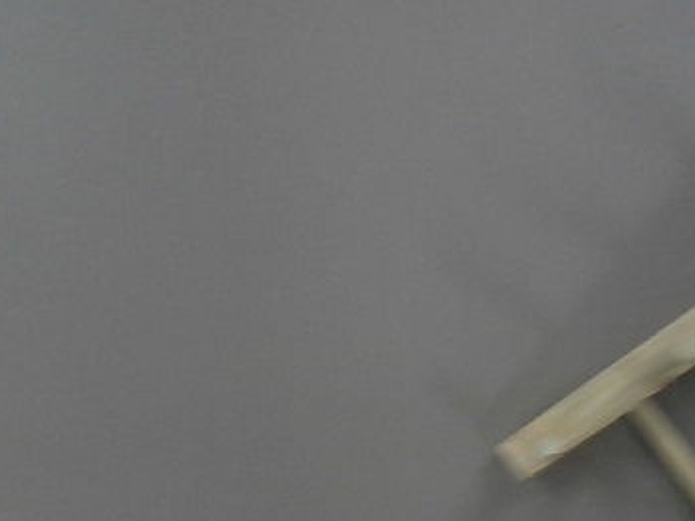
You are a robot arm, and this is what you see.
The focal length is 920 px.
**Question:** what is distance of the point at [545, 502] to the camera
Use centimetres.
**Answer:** 41.2 cm.

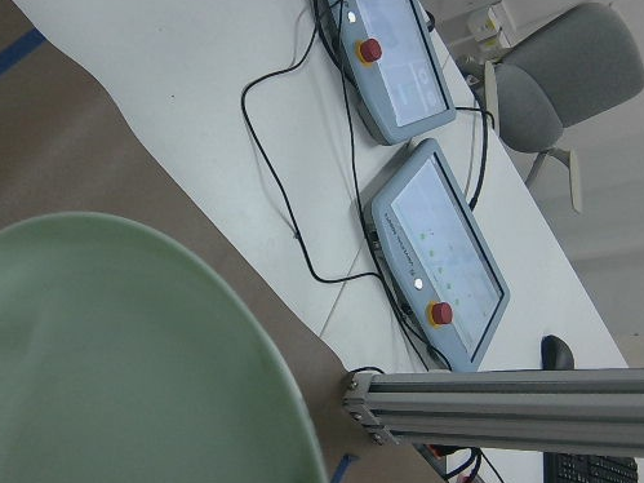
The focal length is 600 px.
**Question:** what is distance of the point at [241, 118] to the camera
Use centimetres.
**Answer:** 64.2 cm.

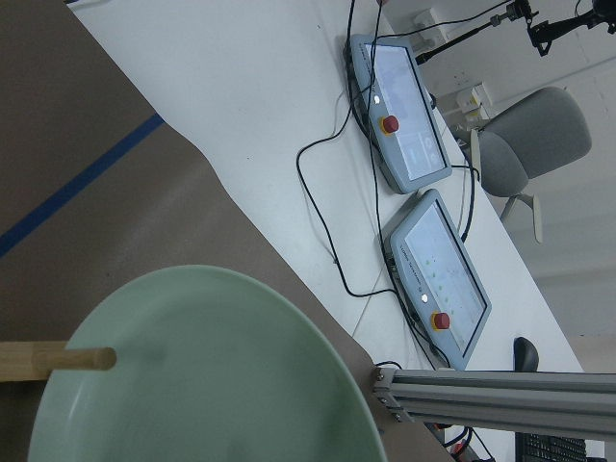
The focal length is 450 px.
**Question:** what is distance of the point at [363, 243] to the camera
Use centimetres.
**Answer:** 73.5 cm.

